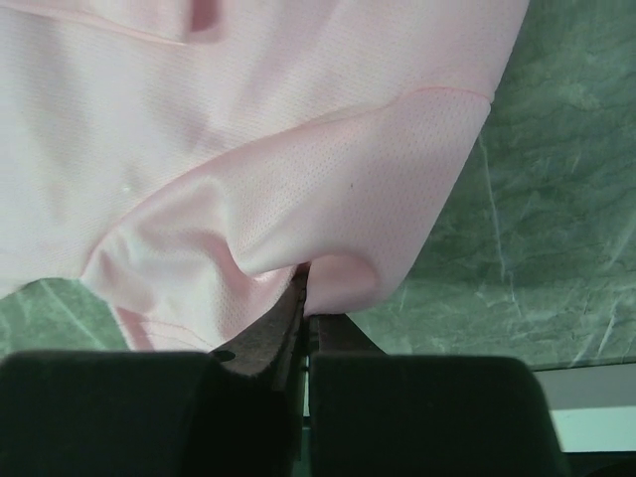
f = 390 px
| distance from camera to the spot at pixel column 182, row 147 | 5.2 inches |
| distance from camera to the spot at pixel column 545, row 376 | 6.4 inches |
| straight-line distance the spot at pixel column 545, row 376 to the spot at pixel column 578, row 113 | 4.3 inches |
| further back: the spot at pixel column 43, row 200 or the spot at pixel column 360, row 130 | The spot at pixel column 43, row 200 |
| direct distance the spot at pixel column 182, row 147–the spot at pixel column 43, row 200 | 2.6 inches |
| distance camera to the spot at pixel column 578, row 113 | 4.4 inches |
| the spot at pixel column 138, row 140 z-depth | 5.3 inches |
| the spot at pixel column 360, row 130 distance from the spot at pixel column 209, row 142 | 2.0 inches |
